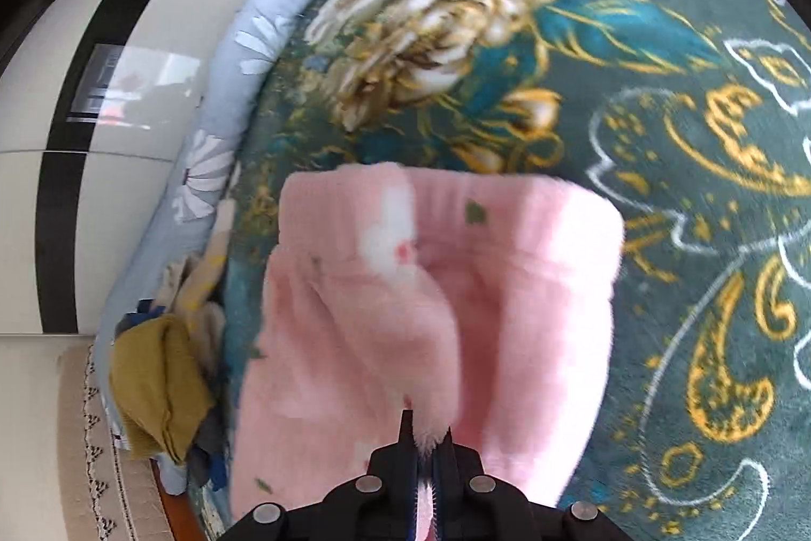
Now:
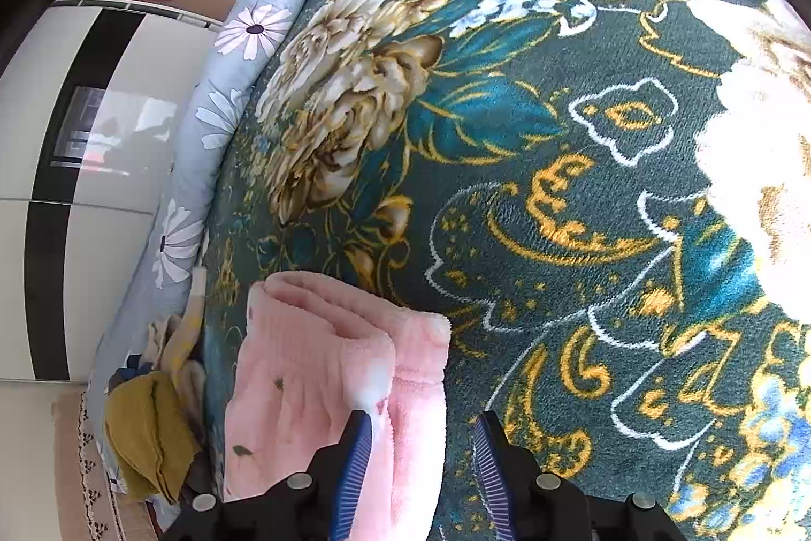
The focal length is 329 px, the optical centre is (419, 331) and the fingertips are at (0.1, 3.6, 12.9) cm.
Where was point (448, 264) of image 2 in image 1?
[620, 165]
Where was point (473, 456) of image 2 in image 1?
[645, 411]
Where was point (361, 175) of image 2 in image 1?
[473, 71]
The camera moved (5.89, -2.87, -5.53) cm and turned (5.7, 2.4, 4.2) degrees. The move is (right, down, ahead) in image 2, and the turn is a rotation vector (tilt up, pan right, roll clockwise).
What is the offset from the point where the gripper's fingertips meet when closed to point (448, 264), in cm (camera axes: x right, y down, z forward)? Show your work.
Match in image 1: (620, 165)
Lens distortion: too large to triangulate
Depth by eye ≈ 17.0 cm
Right of the camera = (x - centre x) * depth / focal length = (448 - 419) * 17.0 / 329 = 1.5 cm
Down from the camera = (y - centre y) * depth / focal length = (264 - 331) * 17.0 / 329 = -3.5 cm
Offset = (right, down, depth) - fingertips = (1.5, -3.5, 17.0) - (0.1, 3.6, 12.9) = (1.4, -7.1, 4.1) cm
Would the fingertips close on that exact spot? no
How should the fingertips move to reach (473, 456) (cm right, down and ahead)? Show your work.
Match in image 1: (645, 411)
Lens distortion: too large to triangulate
Depth by eye ≈ 16.0 cm
Right of the camera ≈ 2.8 cm
Down from the camera ≈ 6.4 cm
Offset = (right, down, depth) - fingertips = (2.8, 6.4, 16.0) - (0.1, 3.6, 12.9) = (2.7, 2.8, 3.1) cm
Would the fingertips close on that exact spot? no
